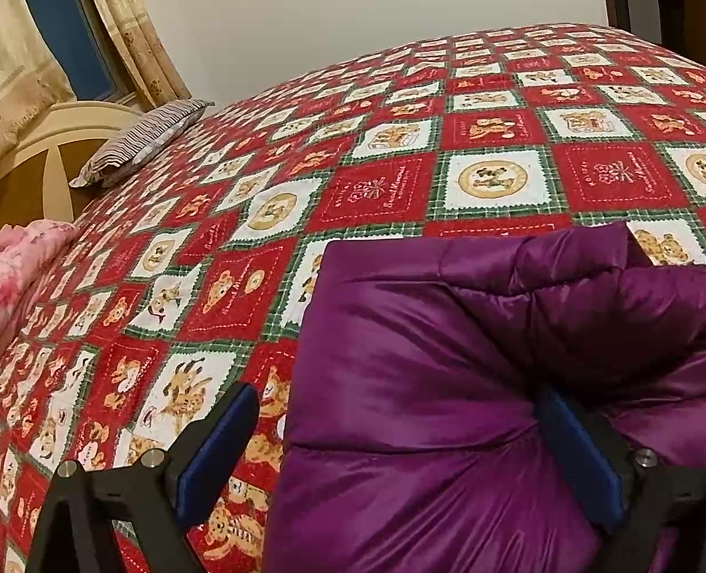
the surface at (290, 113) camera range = 61.2 cm
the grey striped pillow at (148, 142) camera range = 105.7 cm
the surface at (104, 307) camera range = 35.9 cm
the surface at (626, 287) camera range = 6.7 cm
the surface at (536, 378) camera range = 9.2 cm
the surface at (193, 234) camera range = 38.6 cm
